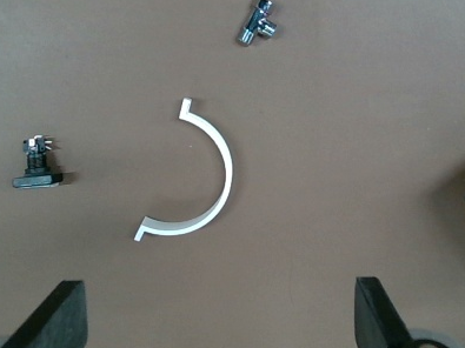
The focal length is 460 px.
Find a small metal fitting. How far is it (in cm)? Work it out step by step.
Pixel: (257, 24)
Endpoints: (248, 19), (275, 30)
Size in pixels = √((275 − 248)² + (30 − 19)²) = 29 px
Actual size ≈ 3.6 cm
Depth = focal length × actual size ÷ size in pixels = 460 × 3.6 ÷ 29 = 57.1 cm
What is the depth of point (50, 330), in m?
0.12
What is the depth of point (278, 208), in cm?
60.2
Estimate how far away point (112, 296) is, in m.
0.61
